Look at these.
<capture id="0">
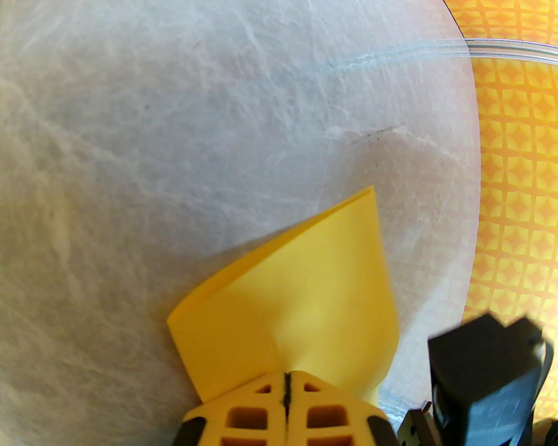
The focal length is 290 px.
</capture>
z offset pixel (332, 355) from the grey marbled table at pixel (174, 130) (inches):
2.0
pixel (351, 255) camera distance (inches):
4.2
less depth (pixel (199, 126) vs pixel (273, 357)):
pixel (199, 126)
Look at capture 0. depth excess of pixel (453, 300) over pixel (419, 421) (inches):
9.1
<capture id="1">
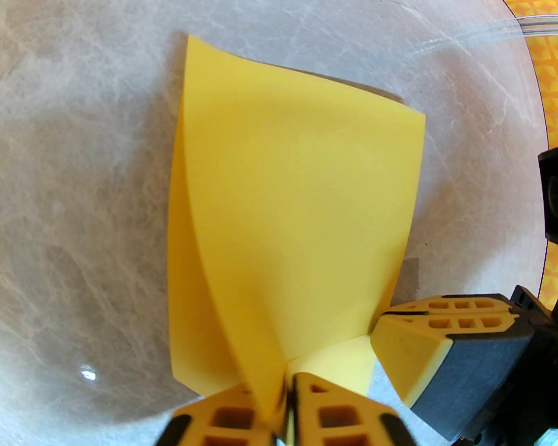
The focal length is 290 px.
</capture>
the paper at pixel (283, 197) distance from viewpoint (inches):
3.6
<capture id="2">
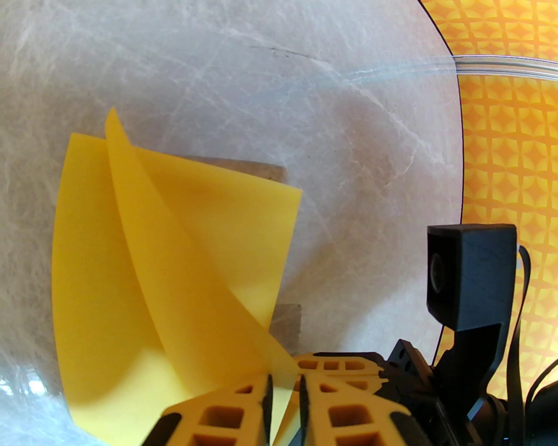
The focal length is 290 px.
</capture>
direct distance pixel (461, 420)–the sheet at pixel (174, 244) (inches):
5.3
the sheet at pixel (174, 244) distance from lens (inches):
3.3
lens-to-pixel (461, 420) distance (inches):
3.4
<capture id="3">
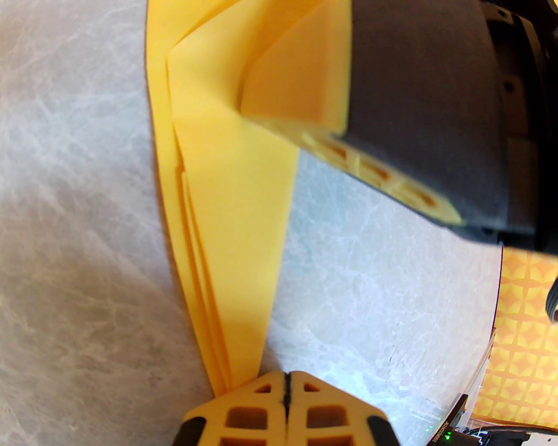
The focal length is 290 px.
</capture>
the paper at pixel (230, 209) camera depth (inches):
3.1
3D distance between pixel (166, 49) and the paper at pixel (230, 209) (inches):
1.9
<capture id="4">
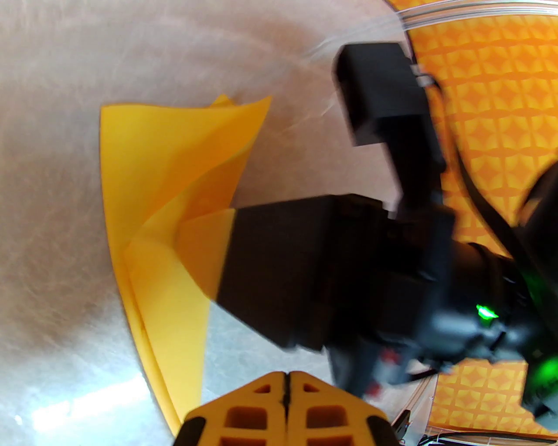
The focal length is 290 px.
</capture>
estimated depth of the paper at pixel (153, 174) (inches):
4.8
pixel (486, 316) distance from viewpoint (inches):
3.7
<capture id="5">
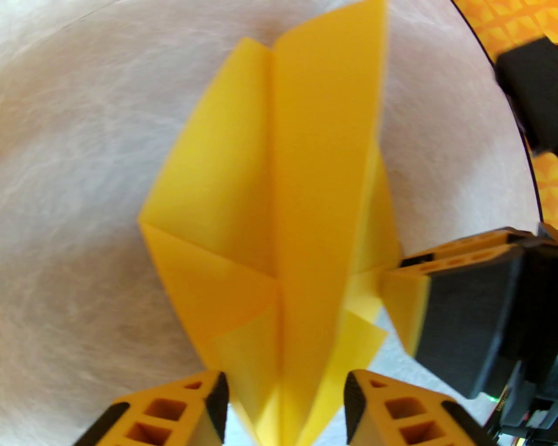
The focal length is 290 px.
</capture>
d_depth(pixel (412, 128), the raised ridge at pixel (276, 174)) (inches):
1.8
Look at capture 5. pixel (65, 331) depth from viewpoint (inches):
3.1
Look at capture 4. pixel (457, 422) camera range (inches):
20.2
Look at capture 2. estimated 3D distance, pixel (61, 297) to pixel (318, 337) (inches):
5.8
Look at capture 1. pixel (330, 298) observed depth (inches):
4.2
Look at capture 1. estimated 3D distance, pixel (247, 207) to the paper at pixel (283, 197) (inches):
0.5
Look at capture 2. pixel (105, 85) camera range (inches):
2.8
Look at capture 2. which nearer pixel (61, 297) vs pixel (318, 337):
pixel (61, 297)
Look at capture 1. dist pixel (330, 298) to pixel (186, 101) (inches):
3.3
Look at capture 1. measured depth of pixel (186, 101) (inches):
2.9
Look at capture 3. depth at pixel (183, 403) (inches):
2.8
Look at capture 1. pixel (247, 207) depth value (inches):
3.4
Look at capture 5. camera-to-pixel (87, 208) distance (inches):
3.4
